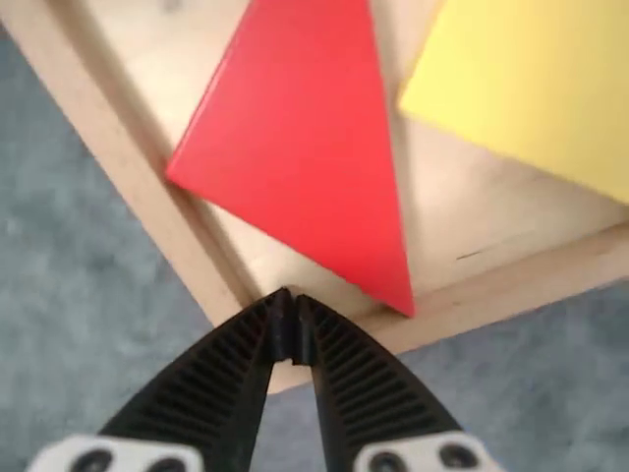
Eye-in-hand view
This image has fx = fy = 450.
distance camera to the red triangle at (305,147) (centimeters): 10.9
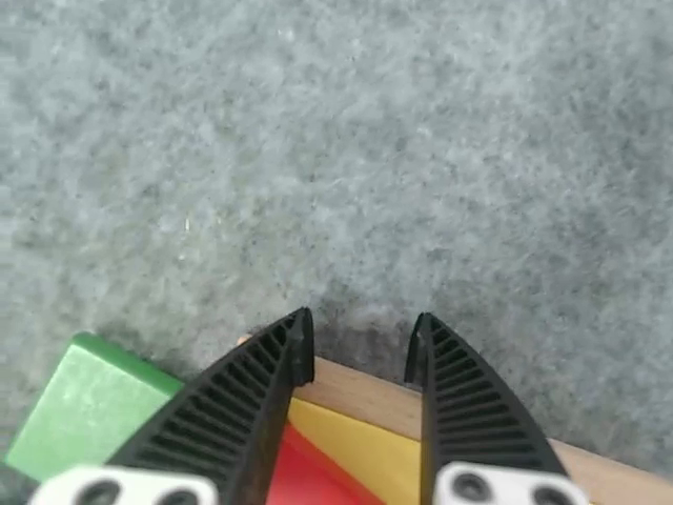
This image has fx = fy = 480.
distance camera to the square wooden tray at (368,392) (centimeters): 12.8
